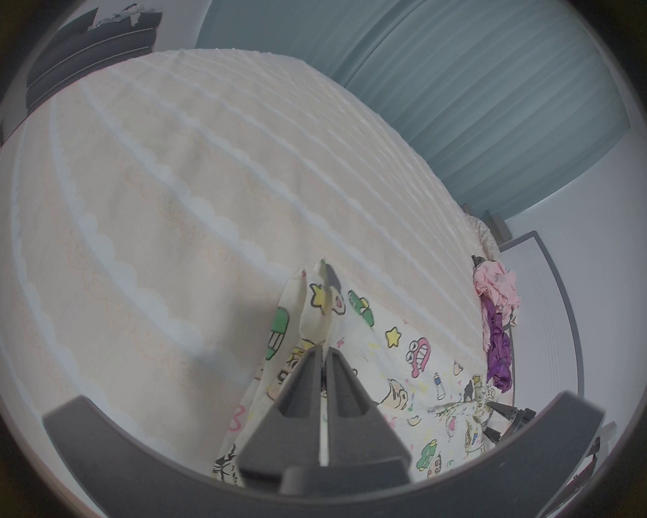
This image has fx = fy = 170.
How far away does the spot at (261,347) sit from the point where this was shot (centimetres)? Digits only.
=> 11
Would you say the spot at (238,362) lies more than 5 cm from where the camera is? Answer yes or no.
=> yes
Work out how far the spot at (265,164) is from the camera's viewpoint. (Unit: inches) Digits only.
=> 7
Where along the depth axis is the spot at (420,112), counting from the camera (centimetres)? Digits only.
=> 86
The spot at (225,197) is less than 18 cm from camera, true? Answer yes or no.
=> yes
